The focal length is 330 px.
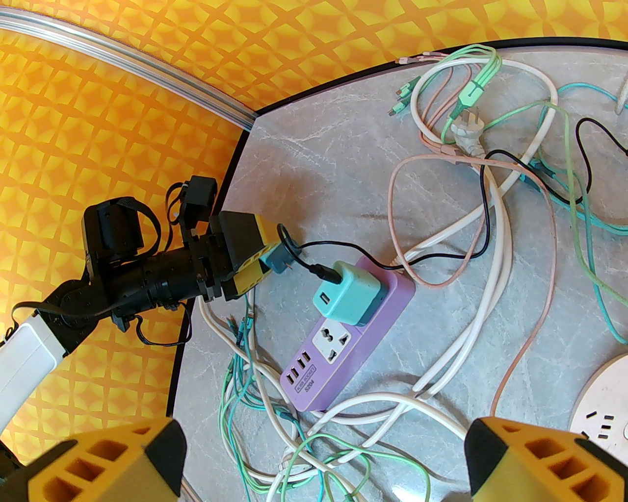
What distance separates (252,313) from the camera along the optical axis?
1.391 ft

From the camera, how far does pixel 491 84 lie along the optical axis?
0.260m

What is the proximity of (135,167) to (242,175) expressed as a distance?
0.667ft

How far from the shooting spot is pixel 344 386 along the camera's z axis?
30.0 centimetres

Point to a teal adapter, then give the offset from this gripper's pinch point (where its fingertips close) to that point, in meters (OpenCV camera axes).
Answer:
(349, 298), offset (0.020, -0.028, 0.147)

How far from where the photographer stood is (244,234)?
0.314 m

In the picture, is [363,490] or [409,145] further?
[409,145]

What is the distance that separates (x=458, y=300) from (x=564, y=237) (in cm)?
10.3

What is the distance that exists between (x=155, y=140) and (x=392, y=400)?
1.862 ft

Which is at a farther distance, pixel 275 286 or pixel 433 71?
pixel 275 286

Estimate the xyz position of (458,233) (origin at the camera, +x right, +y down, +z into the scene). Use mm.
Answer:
(120, -31, 261)

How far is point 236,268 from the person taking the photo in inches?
12.03

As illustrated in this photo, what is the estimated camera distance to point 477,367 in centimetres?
22.1

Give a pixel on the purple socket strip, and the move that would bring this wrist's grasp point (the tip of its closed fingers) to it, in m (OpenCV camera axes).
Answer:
(363,338), offset (0.036, 0.008, 0.181)

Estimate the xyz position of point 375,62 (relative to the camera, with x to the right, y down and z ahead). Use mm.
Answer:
(80, -293, 388)

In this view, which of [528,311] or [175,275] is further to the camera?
[175,275]

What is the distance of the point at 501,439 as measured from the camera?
6.9 cm

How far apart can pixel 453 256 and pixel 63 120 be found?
2.030 ft

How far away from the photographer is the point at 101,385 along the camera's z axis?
1.603 ft
